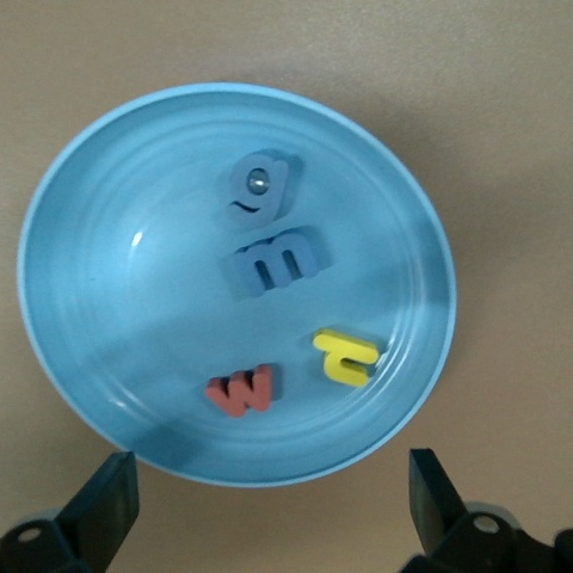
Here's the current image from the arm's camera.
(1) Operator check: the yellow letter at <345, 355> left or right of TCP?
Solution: right
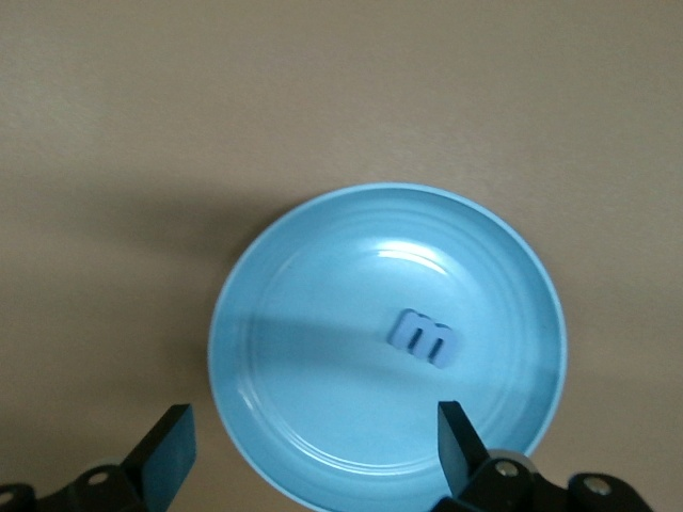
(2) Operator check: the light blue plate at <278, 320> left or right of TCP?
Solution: left
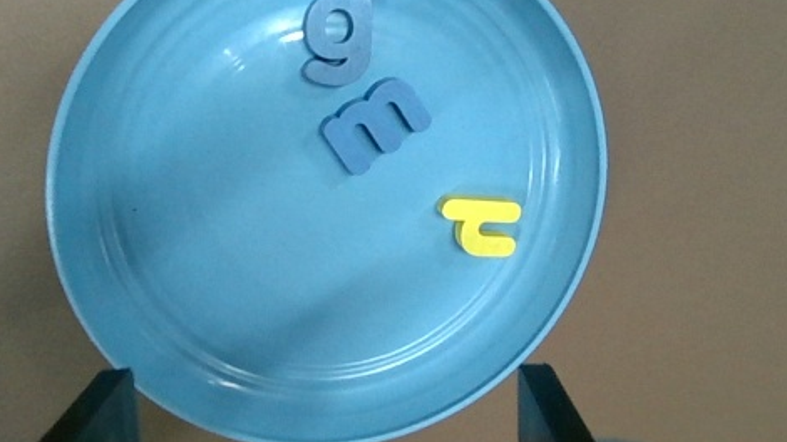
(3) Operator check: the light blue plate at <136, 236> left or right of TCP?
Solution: left
